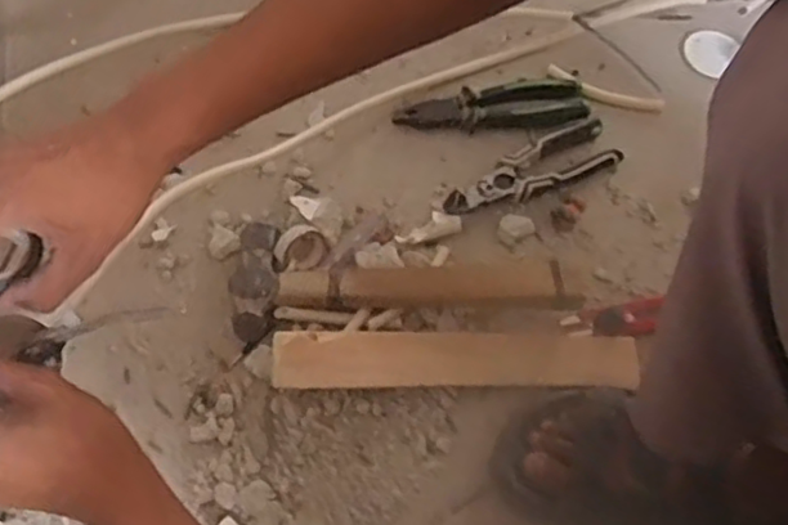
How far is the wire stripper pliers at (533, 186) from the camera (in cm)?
76.5
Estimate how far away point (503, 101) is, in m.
0.797
